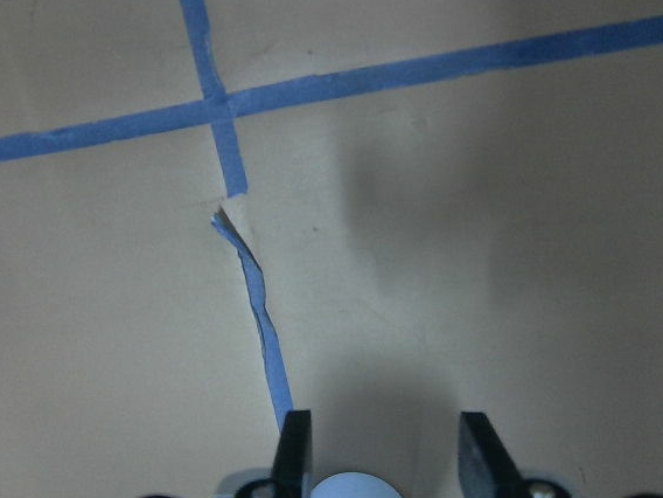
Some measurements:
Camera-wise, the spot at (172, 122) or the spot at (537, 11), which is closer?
Depth-wise, of the spot at (172, 122) and the spot at (537, 11), the nearer is the spot at (537, 11).
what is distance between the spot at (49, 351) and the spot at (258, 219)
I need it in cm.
Straight-line distance, the spot at (49, 351) to the spot at (258, 219): 13.5 cm.
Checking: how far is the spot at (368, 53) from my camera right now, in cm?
The scene depth at the spot at (368, 53) is 21.2 cm.
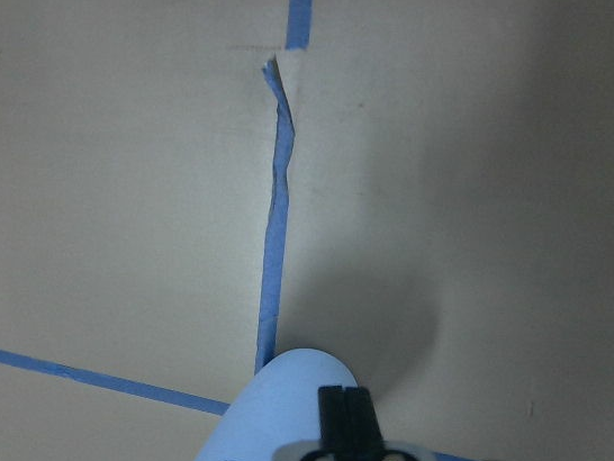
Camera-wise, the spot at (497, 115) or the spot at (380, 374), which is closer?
Depth-wise, of the spot at (497, 115) and the spot at (380, 374), the nearer is the spot at (497, 115).
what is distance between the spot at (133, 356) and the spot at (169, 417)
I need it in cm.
Straight-line distance, the spot at (133, 356) to the spot at (169, 417): 4.4 cm.
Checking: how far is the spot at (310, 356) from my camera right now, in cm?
The scene depth at the spot at (310, 356) is 26.2 cm.
